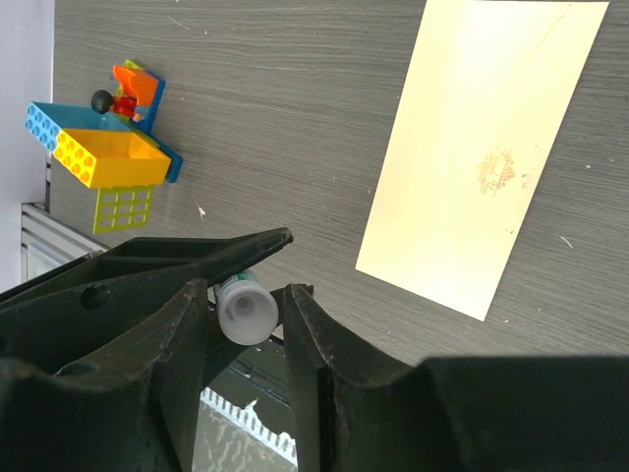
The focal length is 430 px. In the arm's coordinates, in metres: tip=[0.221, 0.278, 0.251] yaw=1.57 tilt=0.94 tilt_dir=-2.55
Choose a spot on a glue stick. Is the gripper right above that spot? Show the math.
Glue stick: pixel (247, 305)
Where the gripper would land: (427, 231)
Error right in the picture ≈ 0.005 m, ignoring height (the point only appears left of the landing spot because of the viewpoint)
Error up in the picture ≈ -0.003 m
Picture right, in the arm's axes = (cos(yaw), sin(yaw)) = (cos(1.57), sin(1.57)) = (0.001, 1.000)
Picture up, in the arm's axes = (-sin(yaw), cos(yaw)) = (-1.000, 0.001)
Move = error right × picture right + error up × picture up = 0.005 × (0.001, 1.000) + (-0.003) × (-1.000, 0.001) = (0.003, 0.005) m
Target = tip + move = (0.221, 0.278) + (0.003, 0.005) = (0.224, 0.283) m
Distance to move = √(0.003² + 0.005²) = 0.006 m
Lined up (within 0.02 m)? 0.006 < 0.02, so yes
